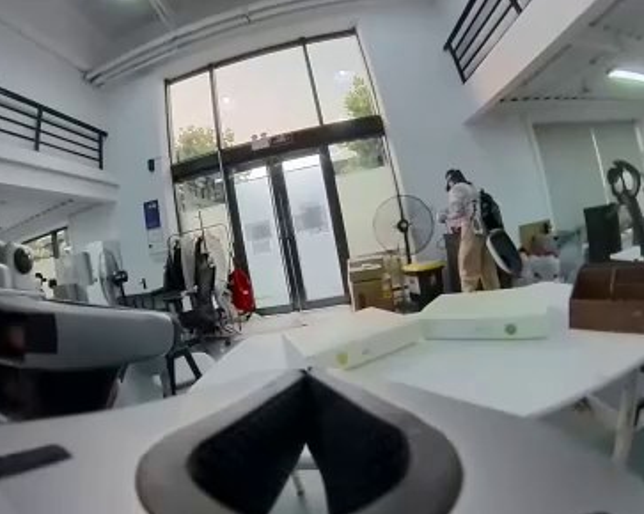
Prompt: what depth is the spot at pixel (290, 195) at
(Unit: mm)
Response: about 3848 mm

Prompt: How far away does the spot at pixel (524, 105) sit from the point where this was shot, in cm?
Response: about 323 cm

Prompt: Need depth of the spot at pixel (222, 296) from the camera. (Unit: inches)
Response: about 134 in

